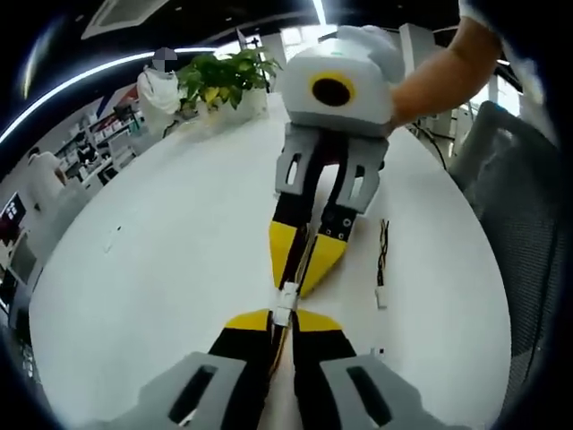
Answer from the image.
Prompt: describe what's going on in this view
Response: Two grippers with yellow and black fingers meet over a white table, with a small white connector and thin wires between them. Another short cable lies on the table to the right. Behind are green plants, a dark mesh chair and a bright office or lab with people in it.

Prompt: What depth would a depth sensor at the camera report for the point at (224, 76)? Round it. Reply in plain English.
Response: Close to 46cm.

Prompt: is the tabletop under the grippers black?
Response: No, it's white.

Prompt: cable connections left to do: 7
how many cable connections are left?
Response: There are 7 cable connections left.

Prompt: Tell me how far into the scene the spot at pixel (393, 185) sits, measured from the camera. Round it. Reply in plain English.
Response: It's about 23cm away.

Prompt: How far is the white round table at (152, 269) to the white JST connector at (286, 300)? Round it. Reply in plain English.
Response: Approximately 18cm.

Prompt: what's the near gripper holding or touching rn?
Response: It's at a small white connector with thin wires.

